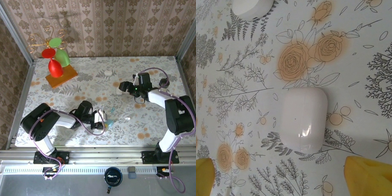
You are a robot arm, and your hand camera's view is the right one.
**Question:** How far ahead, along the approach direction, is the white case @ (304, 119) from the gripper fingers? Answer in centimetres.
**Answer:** 5.3 centimetres.

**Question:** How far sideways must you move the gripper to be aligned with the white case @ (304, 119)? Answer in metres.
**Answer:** Right by 0.022 metres.

